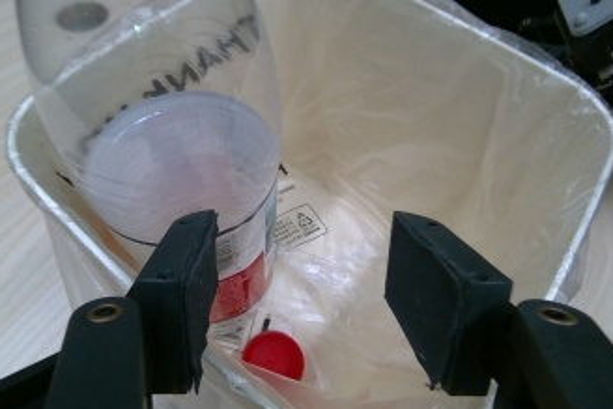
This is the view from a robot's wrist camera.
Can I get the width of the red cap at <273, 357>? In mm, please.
The red cap at <273, 357>: about 20 millimetres.
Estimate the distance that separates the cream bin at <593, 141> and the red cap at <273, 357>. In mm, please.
Roughly 167 millimetres in a straight line.
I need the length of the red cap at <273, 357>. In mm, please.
I make the red cap at <273, 357> about 30 millimetres.
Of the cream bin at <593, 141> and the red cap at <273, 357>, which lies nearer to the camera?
Should be the cream bin.
